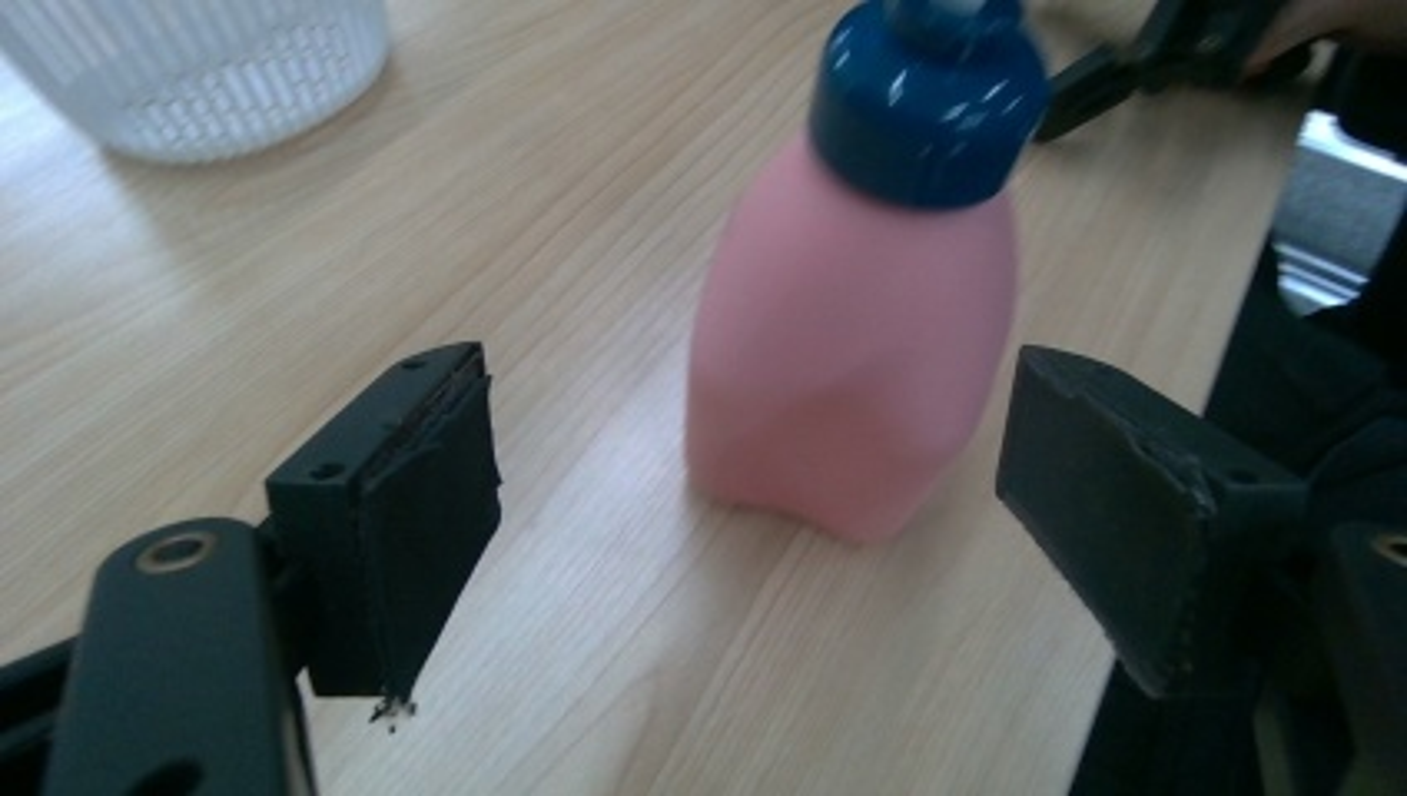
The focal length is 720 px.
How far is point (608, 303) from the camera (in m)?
0.250
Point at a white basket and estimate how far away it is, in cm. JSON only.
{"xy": [187, 77], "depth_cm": 24.3}
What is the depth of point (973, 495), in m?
0.218
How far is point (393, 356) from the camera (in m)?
0.234
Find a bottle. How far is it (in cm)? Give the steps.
Position in the image: (851, 323)
Opposite edges: (735, 210), (1014, 296)
Size in pixels = √((1014 − 735)² + (296 − 210)²) = 292 px
Actual size ≈ 5.7 cm
Depth = focal length × actual size ÷ size in pixels = 720 × 5.7 ÷ 292 = 14.1 cm
